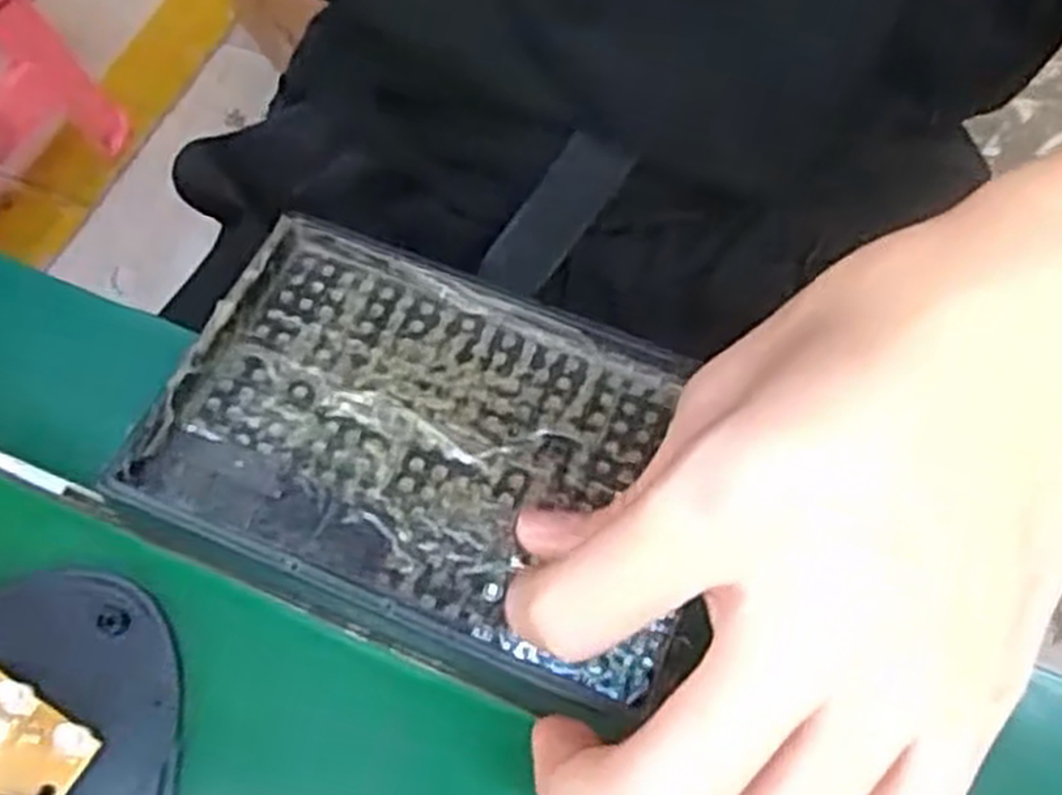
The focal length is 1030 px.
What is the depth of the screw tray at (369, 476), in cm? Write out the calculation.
Edge pixels: (164, 386), (705, 630)
Actual size ≈ 14.5 cm
Size in the image = √((705 - 164)² + (630 - 386)²) = 593 px
Depth = focal length × actual size / size in the image = 1030 × 14.5 / 593 = 25.2 cm
